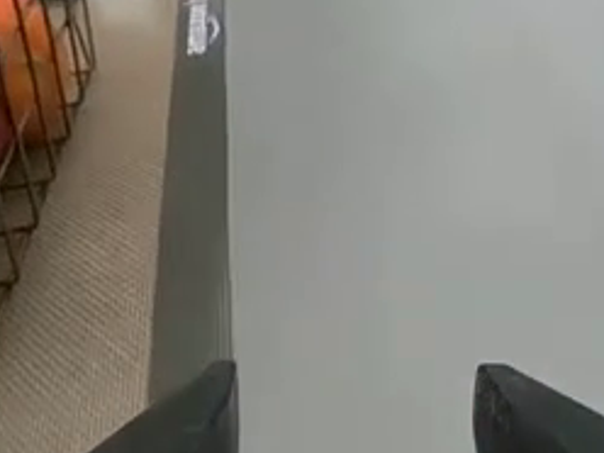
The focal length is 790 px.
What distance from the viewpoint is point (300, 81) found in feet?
0.996

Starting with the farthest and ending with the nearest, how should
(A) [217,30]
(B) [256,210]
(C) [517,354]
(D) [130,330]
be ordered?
(A) [217,30] > (B) [256,210] > (D) [130,330] > (C) [517,354]

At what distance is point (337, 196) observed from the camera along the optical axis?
25.0 centimetres

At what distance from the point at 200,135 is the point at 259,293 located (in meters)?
0.087

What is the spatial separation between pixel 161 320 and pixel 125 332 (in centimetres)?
1.1

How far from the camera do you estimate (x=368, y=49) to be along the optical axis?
31.0 cm

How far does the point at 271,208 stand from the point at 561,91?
105 millimetres

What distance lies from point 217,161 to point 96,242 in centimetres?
5.1

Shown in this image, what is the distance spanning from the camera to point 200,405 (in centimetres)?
8.8

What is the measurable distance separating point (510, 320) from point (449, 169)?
0.064m

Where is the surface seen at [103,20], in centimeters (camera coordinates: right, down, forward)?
(-9.5, -9.8, 37.8)

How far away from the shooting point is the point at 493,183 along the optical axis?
0.788 ft

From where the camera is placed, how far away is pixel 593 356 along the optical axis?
0.618 ft

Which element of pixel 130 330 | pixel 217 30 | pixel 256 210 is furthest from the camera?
pixel 217 30

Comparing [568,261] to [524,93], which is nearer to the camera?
[568,261]

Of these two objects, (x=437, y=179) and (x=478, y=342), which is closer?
(x=478, y=342)

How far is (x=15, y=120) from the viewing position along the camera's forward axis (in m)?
0.274

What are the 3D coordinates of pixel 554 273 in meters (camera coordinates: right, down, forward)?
(0.067, 0.013, 0.209)

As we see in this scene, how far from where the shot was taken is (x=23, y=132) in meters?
0.285

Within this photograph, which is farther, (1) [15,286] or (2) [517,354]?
(1) [15,286]

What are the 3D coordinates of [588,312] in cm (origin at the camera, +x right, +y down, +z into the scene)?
(7.2, 2.2, 19.8)

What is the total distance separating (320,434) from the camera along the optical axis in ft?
0.613
